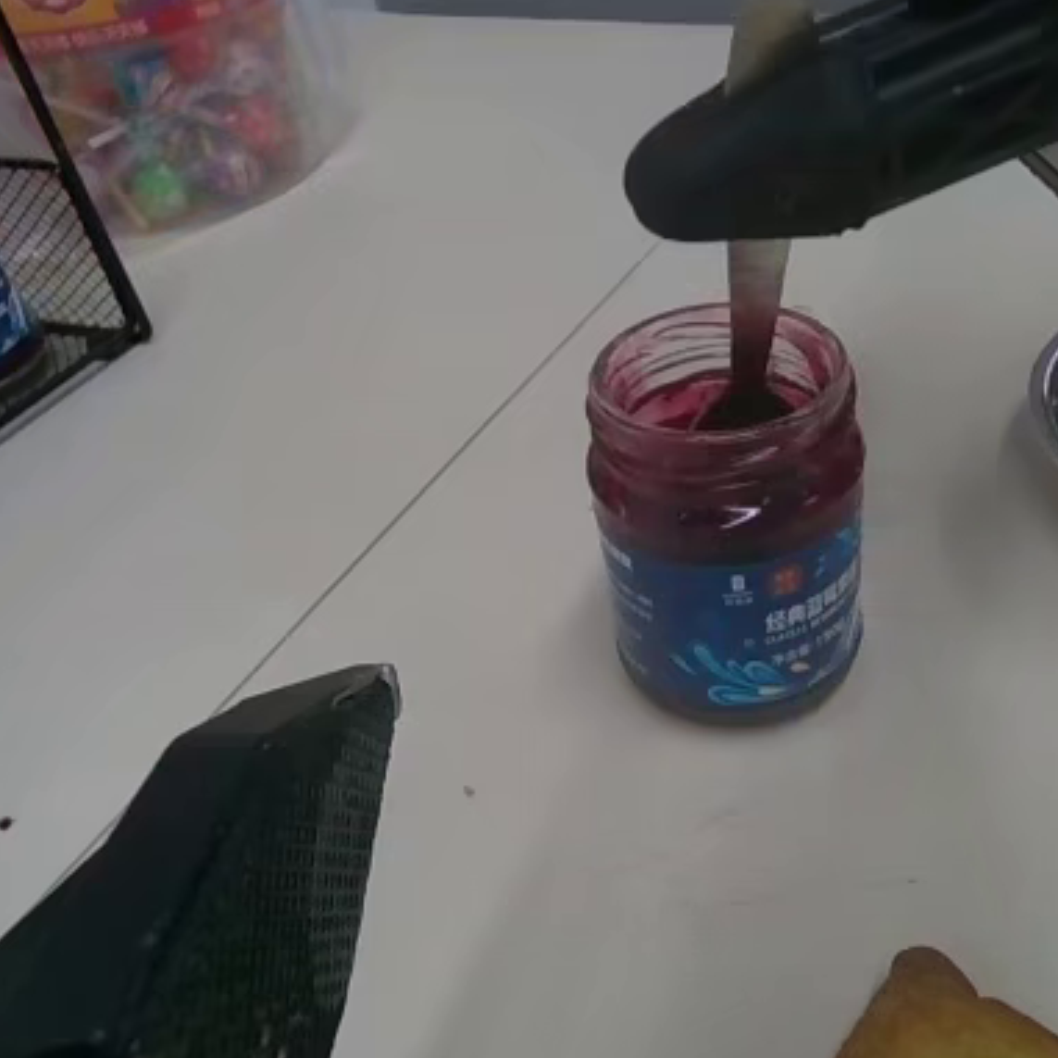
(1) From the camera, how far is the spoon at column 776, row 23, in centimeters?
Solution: About 17.0cm from the camera.
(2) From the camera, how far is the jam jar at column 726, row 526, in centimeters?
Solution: About 21.5cm from the camera.
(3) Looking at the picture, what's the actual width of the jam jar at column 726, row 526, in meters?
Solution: 0.053m wide.
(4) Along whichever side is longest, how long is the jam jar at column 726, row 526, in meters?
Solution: It comes to about 0.092m.
